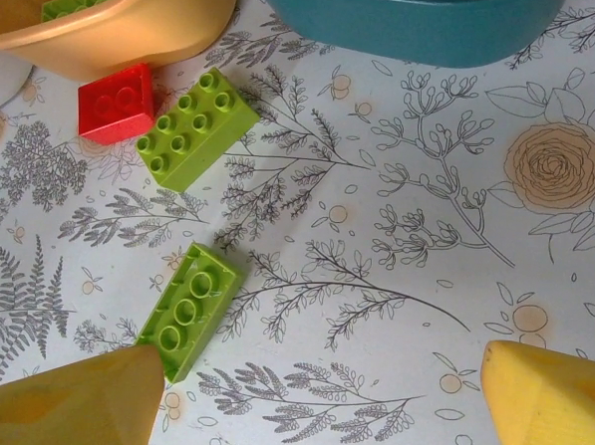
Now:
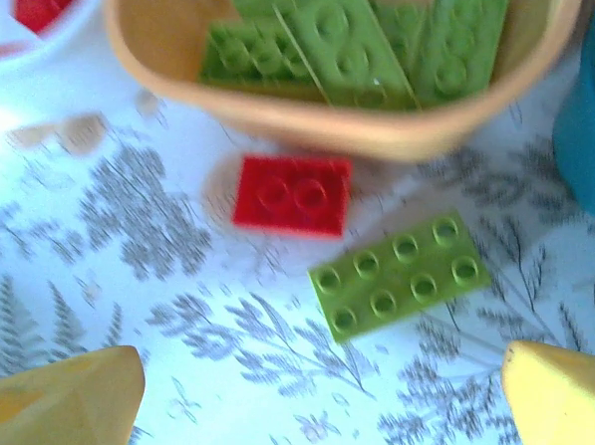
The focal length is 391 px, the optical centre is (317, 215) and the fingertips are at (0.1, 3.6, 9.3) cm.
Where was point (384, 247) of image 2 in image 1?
[173, 109]
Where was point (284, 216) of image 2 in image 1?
[112, 117]
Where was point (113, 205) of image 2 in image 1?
[20, 169]
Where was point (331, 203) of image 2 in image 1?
[138, 96]
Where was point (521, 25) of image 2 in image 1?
out of view
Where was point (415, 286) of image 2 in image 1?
[193, 124]
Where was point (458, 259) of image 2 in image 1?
[217, 95]
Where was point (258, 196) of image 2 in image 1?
[94, 111]
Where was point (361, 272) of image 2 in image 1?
[162, 130]
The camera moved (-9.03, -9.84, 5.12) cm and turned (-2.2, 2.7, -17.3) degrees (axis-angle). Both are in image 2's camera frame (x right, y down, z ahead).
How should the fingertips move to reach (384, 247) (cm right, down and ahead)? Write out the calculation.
Match in image 1: (173, 109)
Lens distortion: small
Corrected for the turn = (173, 109) rotated by (2.2, -2.7, 17.3) degrees = (192, 49)
Disparity in y = 49 - 247 = -198 px
Pixels from centre = 49 - 215 = -166 px
Depth = (focal length × move down - pixels from centre × move ahead) / disparity = (391 × (-9.84) - (-166) × 5.12) / (-198) = (-3847.44 - (-849.92)) / (-198) = -2997.52 / (-198) = 15.1 cm
Right of the camera = (x - centre x) × depth / focal length = (384 - 317) × 15.1 / 391 = 2.6 cm
Down from the camera = (y - centre y) × depth / focal length = (247 - 215) × 15.1 / 391 = 1.2 cm
Offset = (right, down, depth) - fingertips = (2.6, 1.2, 15.1) - (0.1, 3.6, 9.3) = (2.5, -2.4, 5.8) cm
Between the fingers? no
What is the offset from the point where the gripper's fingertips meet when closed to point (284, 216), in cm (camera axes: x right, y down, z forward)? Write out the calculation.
Match in image 1: (112, 117)
Lens distortion: small
Corrected for the turn = (112, 117) rotated by (2.2, -2.7, 17.3) degrees = (128, 37)
Disparity in y = 37 - 216 = -179 px
Pixels from centre = 37 - 215 = -178 px
Depth = (focal length × move down - pixels from centre × move ahead) / disparity = (391 × (-9.84) - (-178) × 5.12) / (-179) = (-3847.44 - (-911.36)) / (-179) = -2936.08 / (-179) = 16.4 cm
Right of the camera = (x - centre x) × depth / focal length = (284 - 317) × 16.4 / 391 = -1.4 cm
Down from the camera = (y - centre y) × depth / focal length = (216 - 215) × 16.4 / 391 = 0.0 cm
Offset = (right, down, depth) - fingertips = (-1.4, 0.0, 16.4) - (0.1, 3.6, 9.3) = (-1.5, -3.6, 7.1) cm
Between the fingers? no
